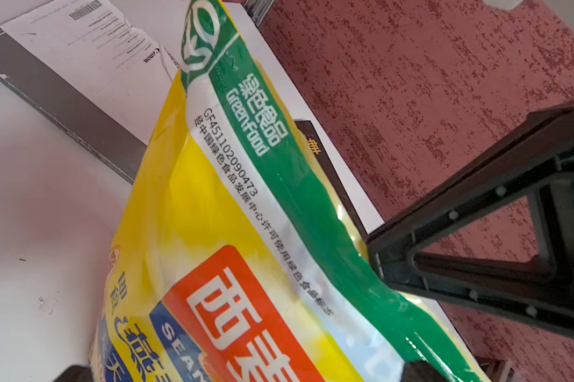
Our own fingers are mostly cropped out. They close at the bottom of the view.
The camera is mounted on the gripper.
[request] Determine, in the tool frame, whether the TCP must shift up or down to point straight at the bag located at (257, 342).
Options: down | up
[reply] down
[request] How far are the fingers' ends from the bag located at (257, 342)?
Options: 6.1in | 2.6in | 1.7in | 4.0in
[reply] 1.7in
